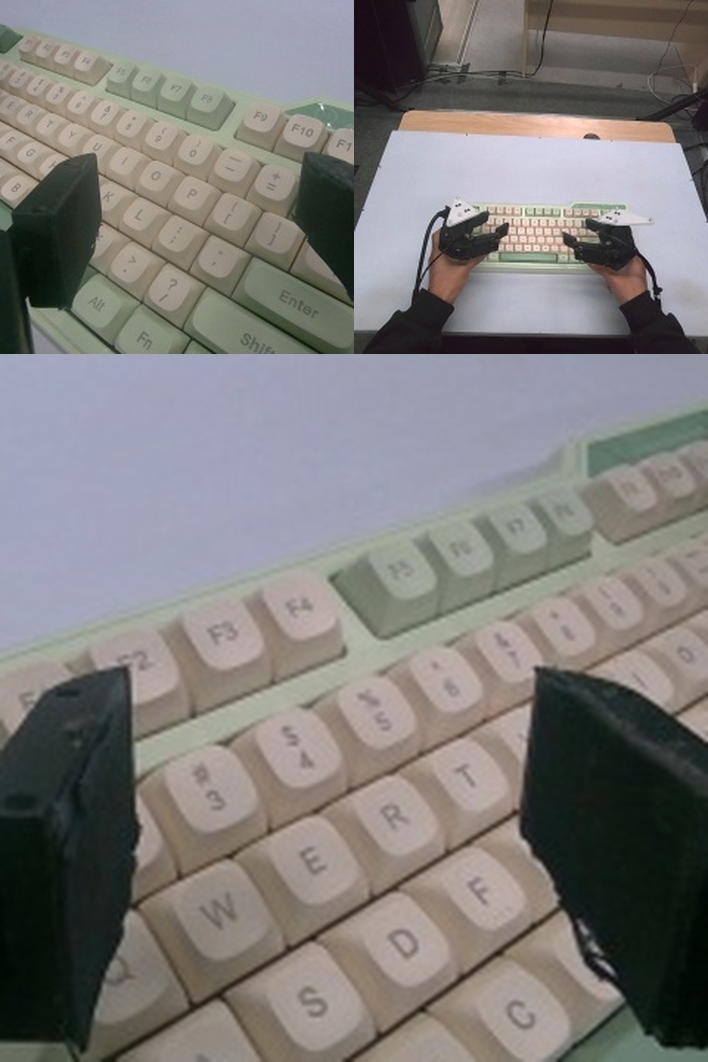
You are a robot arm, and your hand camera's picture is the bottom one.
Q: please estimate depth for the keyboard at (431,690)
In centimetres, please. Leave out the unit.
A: 17
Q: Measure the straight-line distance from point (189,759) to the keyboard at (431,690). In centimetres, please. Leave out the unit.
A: 5
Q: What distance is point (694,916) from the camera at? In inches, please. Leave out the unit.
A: 3
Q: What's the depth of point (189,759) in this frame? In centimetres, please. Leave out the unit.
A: 14
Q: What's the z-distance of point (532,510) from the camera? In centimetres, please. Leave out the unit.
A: 21
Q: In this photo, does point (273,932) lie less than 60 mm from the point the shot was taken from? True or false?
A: False.
